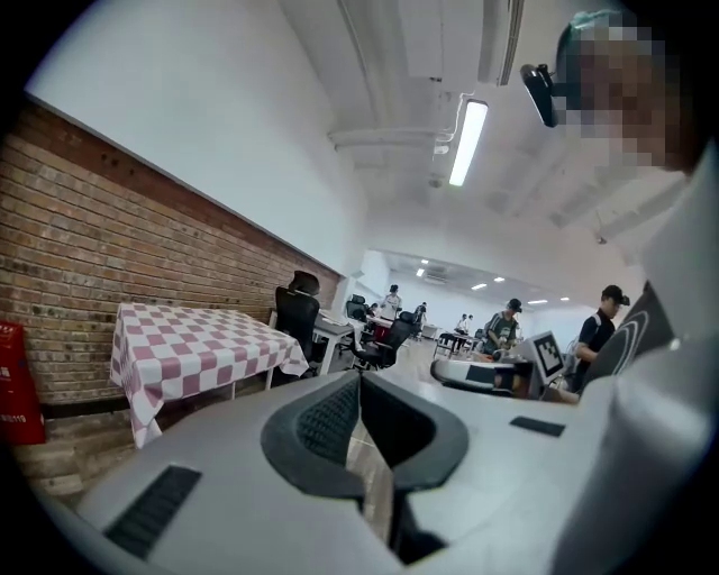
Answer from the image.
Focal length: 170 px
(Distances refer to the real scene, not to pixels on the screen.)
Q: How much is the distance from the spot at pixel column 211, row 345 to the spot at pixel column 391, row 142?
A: 228.4 centimeters
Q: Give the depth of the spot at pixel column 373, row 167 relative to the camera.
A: 232.3 centimeters
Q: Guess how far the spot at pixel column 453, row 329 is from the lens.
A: 505.3 centimeters
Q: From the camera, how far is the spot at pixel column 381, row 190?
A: 298.8 centimeters
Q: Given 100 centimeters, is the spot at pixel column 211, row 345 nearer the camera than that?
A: yes
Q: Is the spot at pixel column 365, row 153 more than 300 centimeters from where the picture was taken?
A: no
